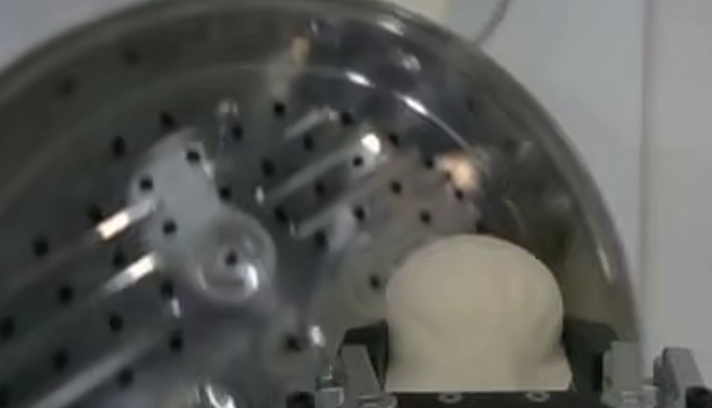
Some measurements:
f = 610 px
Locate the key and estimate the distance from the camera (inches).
no key in view
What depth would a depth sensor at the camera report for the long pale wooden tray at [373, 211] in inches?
not in frame
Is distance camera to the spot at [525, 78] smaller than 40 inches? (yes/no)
yes
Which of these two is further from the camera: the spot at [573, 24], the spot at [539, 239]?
the spot at [573, 24]
